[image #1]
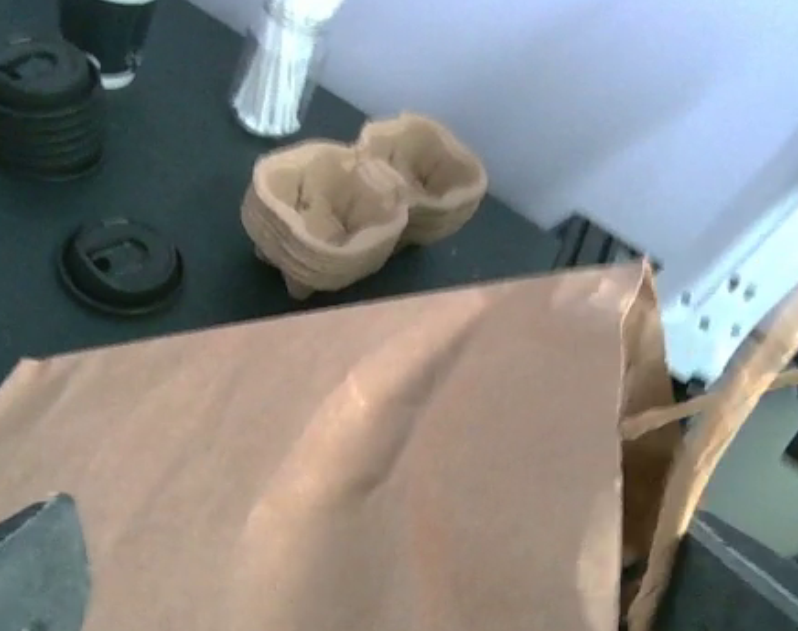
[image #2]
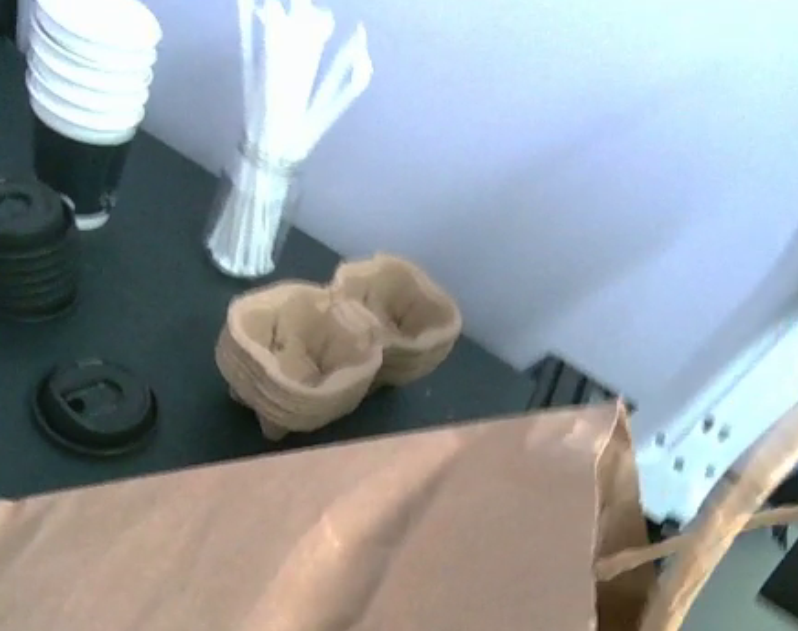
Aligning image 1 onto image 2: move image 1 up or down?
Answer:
down
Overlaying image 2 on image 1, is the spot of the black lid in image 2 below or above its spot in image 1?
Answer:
below
